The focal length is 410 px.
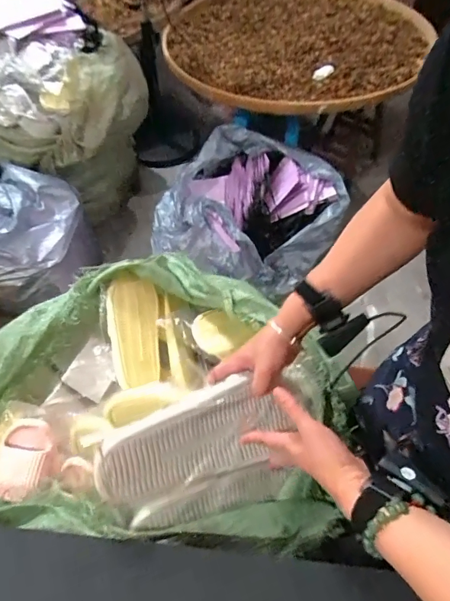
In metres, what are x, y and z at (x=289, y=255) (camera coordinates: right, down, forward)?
(0.243, -0.169, 1.570)

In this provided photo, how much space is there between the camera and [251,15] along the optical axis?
2.121 metres

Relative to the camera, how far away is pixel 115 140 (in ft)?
5.417

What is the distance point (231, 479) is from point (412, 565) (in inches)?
10.22

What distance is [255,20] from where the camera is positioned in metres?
2.082

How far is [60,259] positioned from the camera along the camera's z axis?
139.7cm

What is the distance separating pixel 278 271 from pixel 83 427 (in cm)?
111.3

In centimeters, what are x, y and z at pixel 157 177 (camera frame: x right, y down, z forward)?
(-32.8, -60.0, 202.6)

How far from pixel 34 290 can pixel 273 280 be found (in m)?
0.856

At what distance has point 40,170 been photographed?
1513mm

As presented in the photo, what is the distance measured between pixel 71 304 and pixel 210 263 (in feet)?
2.511

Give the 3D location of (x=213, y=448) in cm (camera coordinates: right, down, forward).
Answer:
(-1.5, 18.7, 52.3)

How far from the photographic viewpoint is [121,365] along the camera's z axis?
0.760 m

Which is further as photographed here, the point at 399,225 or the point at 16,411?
the point at 16,411

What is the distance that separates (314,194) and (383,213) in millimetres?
1145

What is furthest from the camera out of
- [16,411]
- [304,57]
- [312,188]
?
[304,57]

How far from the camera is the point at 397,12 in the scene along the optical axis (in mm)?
2019

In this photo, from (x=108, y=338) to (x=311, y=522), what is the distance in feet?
1.528

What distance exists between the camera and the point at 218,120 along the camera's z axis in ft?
7.097

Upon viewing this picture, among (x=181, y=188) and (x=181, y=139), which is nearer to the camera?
(x=181, y=188)

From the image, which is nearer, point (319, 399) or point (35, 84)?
point (319, 399)

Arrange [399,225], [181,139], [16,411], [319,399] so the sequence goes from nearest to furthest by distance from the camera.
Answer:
[399,225], [319,399], [16,411], [181,139]

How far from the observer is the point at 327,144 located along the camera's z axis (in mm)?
1978
